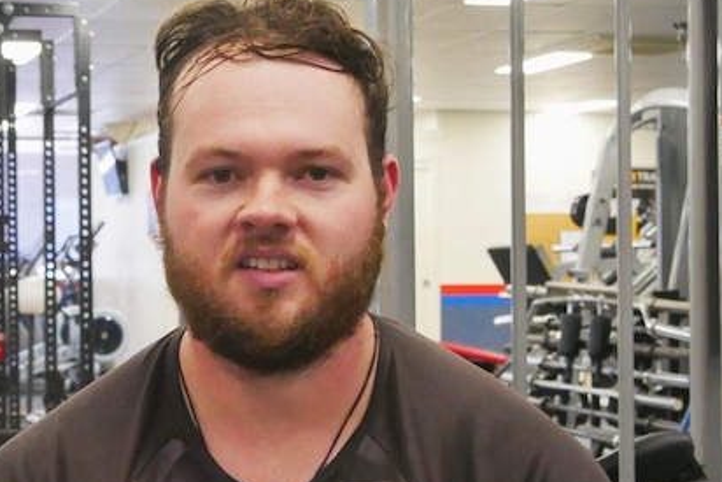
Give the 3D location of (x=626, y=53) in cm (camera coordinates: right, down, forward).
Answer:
(31, -22, 171)

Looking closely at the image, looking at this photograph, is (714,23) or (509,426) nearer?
(509,426)

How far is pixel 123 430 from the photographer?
1231 millimetres

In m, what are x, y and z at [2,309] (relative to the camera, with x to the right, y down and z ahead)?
(-1.71, 0.32, 6.76)

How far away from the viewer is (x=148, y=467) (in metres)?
1.21

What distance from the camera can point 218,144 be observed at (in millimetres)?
1167

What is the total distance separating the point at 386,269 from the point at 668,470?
0.48 meters

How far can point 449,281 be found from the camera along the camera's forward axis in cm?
1228

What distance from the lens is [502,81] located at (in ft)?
35.7

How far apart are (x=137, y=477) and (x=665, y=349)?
3324 mm

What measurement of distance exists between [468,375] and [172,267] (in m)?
0.28

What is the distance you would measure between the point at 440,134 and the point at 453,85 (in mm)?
1365

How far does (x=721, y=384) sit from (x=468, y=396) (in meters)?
0.57

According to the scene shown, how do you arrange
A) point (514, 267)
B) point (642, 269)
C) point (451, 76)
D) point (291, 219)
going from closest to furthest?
point (291, 219) → point (514, 267) → point (642, 269) → point (451, 76)

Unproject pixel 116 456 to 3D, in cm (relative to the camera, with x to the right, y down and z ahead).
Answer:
(-21, 18, 121)

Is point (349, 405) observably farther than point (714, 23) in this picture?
No

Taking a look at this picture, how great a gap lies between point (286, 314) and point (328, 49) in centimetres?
23

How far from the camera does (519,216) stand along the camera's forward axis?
171 centimetres

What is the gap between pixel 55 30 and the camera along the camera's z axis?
8.88 meters

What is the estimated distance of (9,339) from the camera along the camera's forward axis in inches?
261

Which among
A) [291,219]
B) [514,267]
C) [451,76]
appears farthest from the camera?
[451,76]

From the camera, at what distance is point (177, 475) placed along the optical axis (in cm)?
120

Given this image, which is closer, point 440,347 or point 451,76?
point 440,347
